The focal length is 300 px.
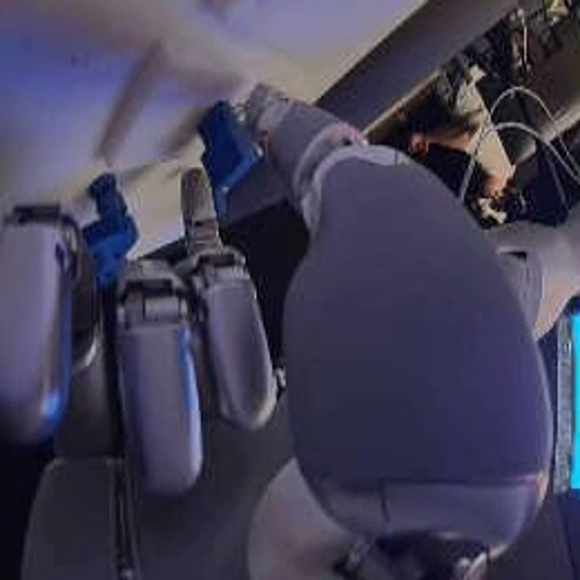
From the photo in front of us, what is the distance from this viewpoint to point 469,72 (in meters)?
0.97

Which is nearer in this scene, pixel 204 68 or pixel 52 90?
pixel 52 90

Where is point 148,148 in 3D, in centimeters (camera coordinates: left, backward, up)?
(5.8, -10.9, 4.5)

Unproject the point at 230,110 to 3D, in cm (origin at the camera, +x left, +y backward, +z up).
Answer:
(2.5, -11.8, 6.1)

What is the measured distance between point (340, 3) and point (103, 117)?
3.94 inches

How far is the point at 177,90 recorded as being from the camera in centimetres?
9.2

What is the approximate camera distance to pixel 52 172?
0.09 metres

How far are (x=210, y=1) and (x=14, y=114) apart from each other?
6.1 centimetres

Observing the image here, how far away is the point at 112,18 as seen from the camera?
53mm

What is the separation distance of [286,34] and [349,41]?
0.196 feet

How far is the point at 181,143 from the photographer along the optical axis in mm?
126

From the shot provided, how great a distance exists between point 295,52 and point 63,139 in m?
0.10

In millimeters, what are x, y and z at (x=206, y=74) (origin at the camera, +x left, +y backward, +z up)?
(31, -96, 63)

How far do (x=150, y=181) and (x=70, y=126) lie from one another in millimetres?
82

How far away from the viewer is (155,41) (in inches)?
2.69

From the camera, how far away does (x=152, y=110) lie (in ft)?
0.30

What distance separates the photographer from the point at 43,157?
0.07 metres

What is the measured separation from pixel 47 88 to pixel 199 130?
0.241ft

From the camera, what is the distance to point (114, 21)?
0.05 metres

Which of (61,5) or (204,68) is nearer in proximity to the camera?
(61,5)
